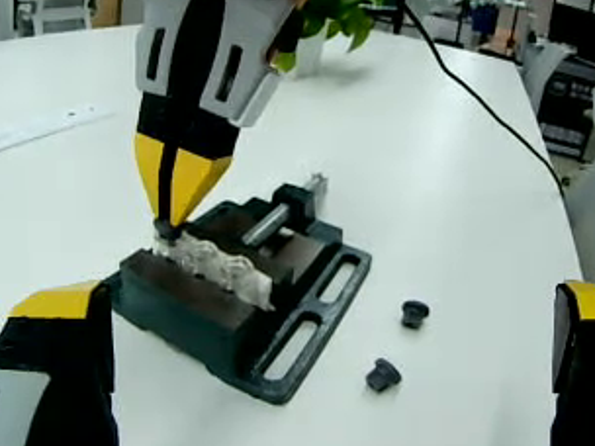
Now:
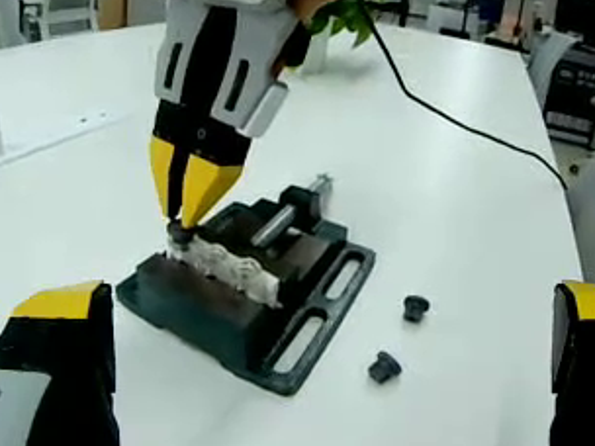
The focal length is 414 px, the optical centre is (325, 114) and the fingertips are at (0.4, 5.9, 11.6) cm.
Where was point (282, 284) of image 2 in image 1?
[275, 286]
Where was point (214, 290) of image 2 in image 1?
[202, 290]
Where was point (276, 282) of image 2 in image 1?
[269, 283]
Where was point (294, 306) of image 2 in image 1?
[287, 309]
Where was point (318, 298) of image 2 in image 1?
[311, 301]
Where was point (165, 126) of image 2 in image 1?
[151, 121]
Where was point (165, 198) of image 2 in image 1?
[155, 198]
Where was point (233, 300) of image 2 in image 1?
[223, 301]
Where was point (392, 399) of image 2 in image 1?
[390, 407]
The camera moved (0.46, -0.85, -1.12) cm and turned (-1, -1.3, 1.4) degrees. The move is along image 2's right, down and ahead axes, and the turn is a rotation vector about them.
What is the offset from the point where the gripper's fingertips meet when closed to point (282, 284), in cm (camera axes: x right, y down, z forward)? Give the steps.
In image 1: (275, 286)
Lens distortion: too large to triangulate
Depth: about 22.5 cm
Right of the camera: about -2.5 cm
Down from the camera: about 9.9 cm
Offset = (right, down, depth) - fingertips = (-2.5, 9.9, 22.5) - (0.4, 5.9, 11.6) = (-2.9, 4.0, 10.9) cm
Would closing now pinch that exact spot? no
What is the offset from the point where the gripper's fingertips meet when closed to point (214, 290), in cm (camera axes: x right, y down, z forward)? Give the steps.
In image 1: (202, 290)
Lens distortion: too large to triangulate
Depth: about 20.6 cm
Right of the camera: about -6.1 cm
Down from the camera: about 9.6 cm
Offset = (right, down, depth) - fingertips = (-6.1, 9.6, 20.6) - (0.4, 5.9, 11.6) = (-6.5, 3.7, 9.0) cm
Would closing now pinch that exact spot? no
